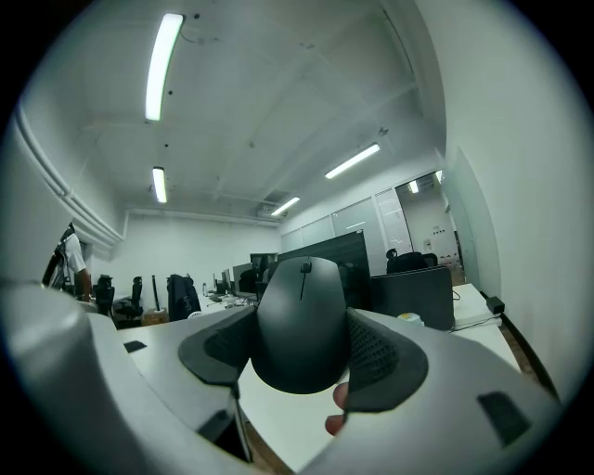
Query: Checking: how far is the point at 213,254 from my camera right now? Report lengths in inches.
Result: The depth is 183.6 in.
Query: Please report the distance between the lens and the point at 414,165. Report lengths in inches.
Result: The point at 414,165 sits about 103.4 in away.
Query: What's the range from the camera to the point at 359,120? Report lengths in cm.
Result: I'd say 256.2 cm.
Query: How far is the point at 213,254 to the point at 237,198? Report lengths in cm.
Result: Just about 222.2 cm.
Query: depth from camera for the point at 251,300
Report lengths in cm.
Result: 147.5 cm.
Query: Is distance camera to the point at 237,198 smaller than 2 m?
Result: no
